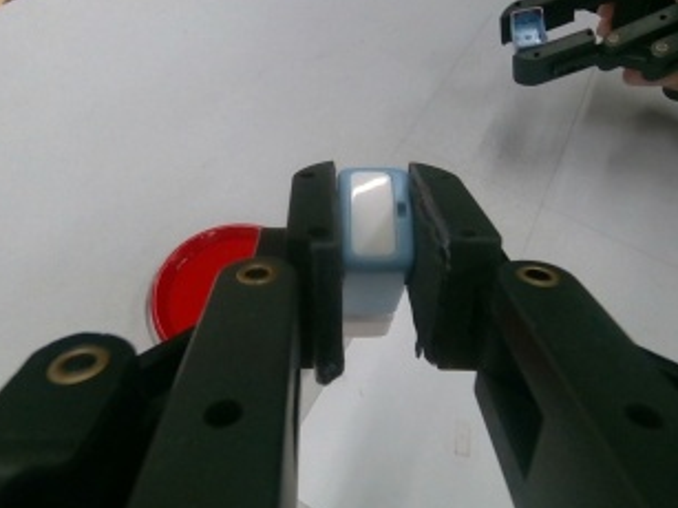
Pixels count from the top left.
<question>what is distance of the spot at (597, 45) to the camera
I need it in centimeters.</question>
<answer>24.6</answer>
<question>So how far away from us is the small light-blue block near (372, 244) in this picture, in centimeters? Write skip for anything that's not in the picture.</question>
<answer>10.2</answer>
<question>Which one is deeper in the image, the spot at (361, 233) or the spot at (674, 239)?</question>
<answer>spot at (674, 239)</answer>
